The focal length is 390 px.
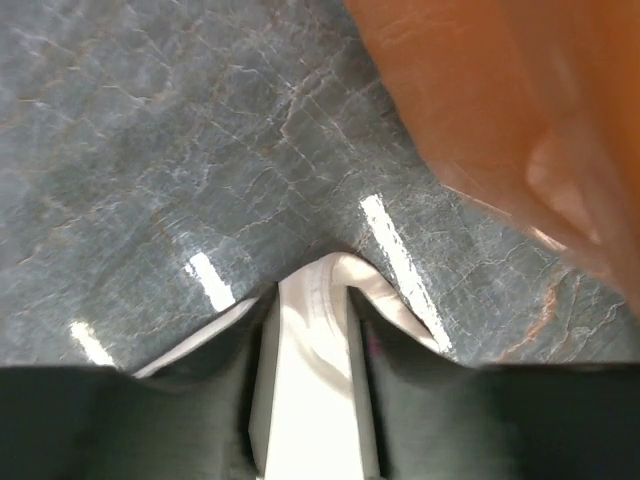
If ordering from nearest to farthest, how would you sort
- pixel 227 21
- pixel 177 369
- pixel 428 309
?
pixel 177 369, pixel 227 21, pixel 428 309

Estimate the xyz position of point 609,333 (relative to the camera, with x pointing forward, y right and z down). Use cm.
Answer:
(21.5, 16.2, 5.1)

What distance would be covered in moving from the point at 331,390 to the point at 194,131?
140mm

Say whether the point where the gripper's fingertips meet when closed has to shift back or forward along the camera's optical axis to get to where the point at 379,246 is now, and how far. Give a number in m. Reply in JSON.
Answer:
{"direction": "forward", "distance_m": 0.054}

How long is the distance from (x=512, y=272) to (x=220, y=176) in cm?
16.0

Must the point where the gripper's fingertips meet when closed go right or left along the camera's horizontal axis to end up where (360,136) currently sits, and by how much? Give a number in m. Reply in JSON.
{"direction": "right", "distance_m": 0.023}

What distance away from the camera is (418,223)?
7.91 inches

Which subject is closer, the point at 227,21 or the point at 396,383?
the point at 396,383

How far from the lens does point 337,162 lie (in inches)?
7.63

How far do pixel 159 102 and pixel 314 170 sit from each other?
0.267ft

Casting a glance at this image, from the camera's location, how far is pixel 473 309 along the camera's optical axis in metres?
0.21

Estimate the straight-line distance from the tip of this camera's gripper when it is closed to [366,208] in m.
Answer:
0.07

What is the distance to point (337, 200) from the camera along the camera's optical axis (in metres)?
0.20

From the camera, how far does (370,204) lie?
19.9cm

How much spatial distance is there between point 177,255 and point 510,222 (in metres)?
0.17

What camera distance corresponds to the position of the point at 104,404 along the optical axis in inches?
1.56

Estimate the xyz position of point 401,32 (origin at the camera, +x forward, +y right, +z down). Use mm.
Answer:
(177, 38, -95)

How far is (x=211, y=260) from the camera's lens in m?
0.20

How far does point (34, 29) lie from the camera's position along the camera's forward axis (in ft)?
0.59

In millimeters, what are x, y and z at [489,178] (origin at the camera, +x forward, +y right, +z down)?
(191, 84, -31)

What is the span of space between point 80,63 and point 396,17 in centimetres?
14.9

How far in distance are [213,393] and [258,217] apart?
0.452 ft

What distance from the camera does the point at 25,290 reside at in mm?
208

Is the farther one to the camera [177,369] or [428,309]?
[428,309]

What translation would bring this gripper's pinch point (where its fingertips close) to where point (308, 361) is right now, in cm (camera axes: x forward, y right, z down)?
(2.8, -0.2, 3.4)

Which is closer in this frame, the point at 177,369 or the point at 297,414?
the point at 177,369

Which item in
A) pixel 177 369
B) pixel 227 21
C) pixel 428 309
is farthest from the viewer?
pixel 428 309
